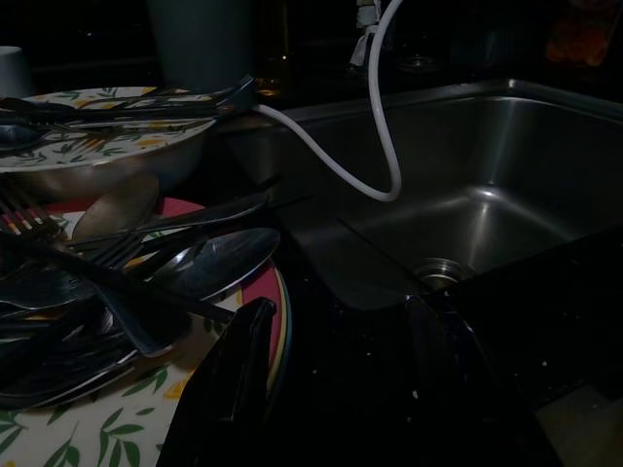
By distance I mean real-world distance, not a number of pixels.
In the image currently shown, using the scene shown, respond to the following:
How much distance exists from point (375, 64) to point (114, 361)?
0.404 meters

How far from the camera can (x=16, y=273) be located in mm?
182

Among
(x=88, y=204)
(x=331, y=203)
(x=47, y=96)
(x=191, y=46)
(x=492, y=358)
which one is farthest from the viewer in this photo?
(x=331, y=203)

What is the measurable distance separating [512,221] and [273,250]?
0.575 m

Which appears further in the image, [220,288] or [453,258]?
[453,258]

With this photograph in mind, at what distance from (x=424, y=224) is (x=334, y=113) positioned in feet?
0.777

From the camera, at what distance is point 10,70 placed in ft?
1.346

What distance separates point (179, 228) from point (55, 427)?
0.104 m

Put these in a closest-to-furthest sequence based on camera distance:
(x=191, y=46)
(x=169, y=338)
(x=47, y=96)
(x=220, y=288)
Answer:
(x=169, y=338)
(x=220, y=288)
(x=47, y=96)
(x=191, y=46)

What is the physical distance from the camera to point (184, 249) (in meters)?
0.198

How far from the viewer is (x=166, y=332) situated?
0.139m

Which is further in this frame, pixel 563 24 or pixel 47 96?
pixel 563 24

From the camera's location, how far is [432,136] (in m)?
0.619

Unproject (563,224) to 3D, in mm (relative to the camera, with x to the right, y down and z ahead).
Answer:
(379, -16, 601)

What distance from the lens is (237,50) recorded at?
444mm

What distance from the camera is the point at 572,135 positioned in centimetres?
57.1

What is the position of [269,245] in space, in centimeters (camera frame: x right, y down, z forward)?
(-2.3, 0.6, 19.1)

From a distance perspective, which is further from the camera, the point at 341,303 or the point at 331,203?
the point at 331,203

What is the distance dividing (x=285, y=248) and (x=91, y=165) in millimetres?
123

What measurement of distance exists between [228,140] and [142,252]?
320 mm

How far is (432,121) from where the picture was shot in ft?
1.990

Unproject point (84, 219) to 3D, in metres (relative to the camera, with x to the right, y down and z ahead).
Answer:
(-0.134, -0.009, 0.225)

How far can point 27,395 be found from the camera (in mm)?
133
